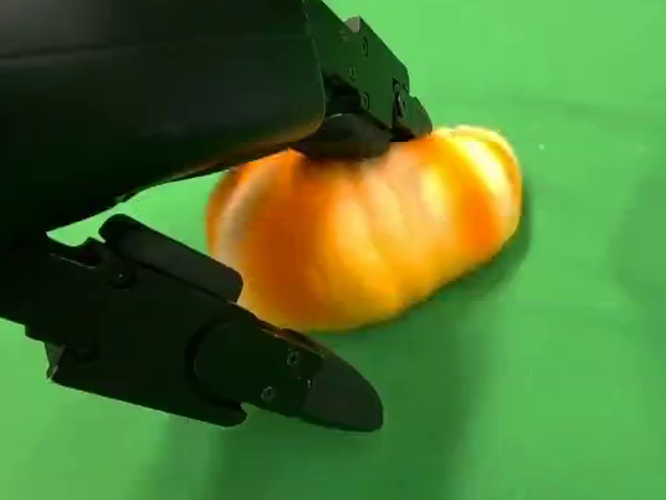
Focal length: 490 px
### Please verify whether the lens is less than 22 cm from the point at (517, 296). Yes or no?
Yes

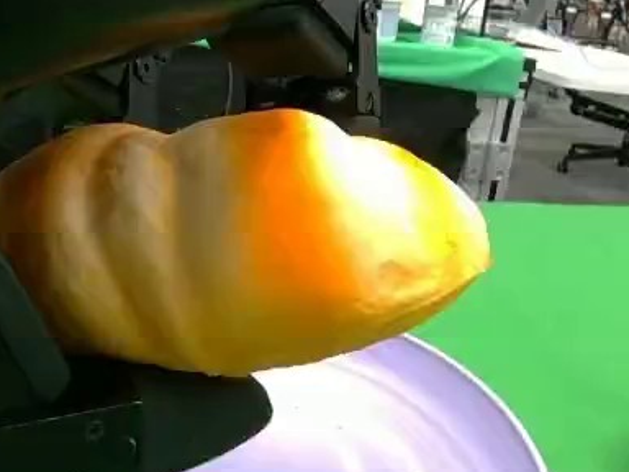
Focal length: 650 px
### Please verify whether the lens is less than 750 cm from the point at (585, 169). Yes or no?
Yes

